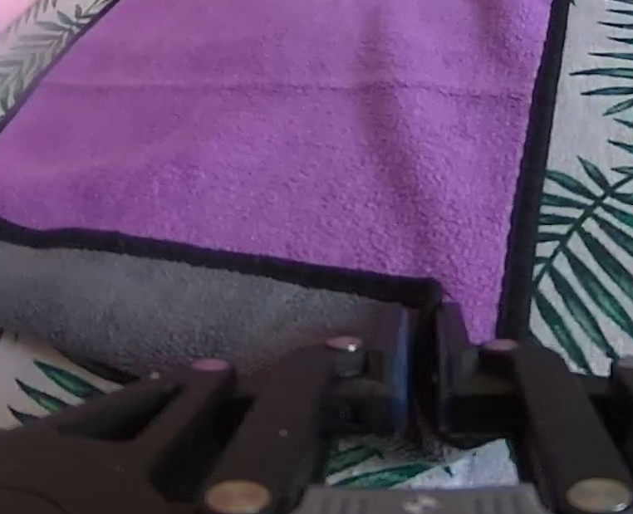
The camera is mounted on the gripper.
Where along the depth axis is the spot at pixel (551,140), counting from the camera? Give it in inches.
Approximately 8.0 in.

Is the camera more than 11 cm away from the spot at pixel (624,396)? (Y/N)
N.

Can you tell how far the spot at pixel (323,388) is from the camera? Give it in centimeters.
Roughly 8.6 cm.

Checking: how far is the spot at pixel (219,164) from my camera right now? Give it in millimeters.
Roughly 241 mm from the viewpoint.

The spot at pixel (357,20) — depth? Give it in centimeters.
Maybe 27.2 cm.

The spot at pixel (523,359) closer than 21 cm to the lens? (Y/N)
Y.

